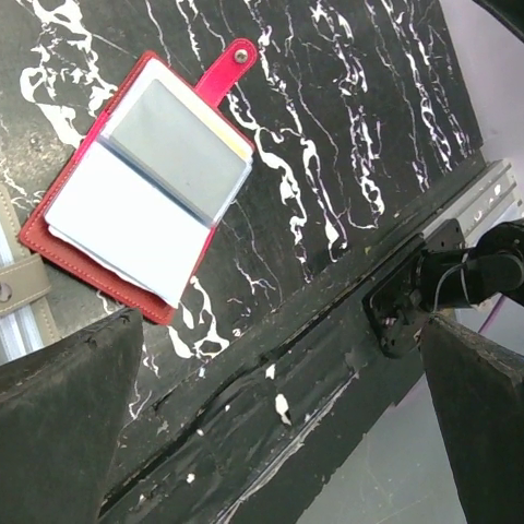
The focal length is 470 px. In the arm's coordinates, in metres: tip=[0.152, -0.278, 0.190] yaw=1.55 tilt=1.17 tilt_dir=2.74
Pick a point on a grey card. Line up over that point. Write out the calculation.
Grey card: at (171, 146)
Where the gripper would land: (83, 327)
Error right in the picture: about 0.040 m
Error up in the picture: about 0.117 m
Picture right, in the arm's axes = (cos(yaw), sin(yaw)) = (cos(1.55), sin(1.55)) = (0.021, 1.000)
Picture up, in the arm's axes = (-sin(yaw), cos(yaw)) = (-1.000, 0.021)
Move = error right * picture right + error up * picture up = 0.040 * (0.021, 1.000) + 0.117 * (-1.000, 0.021) = (-0.116, 0.042) m
Goal = tip + move = (0.152, -0.278) + (-0.116, 0.042) = (0.036, -0.236) m
Length of the move = sqrt((-0.116)^2 + 0.042^2) = 0.123 m
Lined up before moving (within 0.02 m)? 0.123 >= 0.02, so no
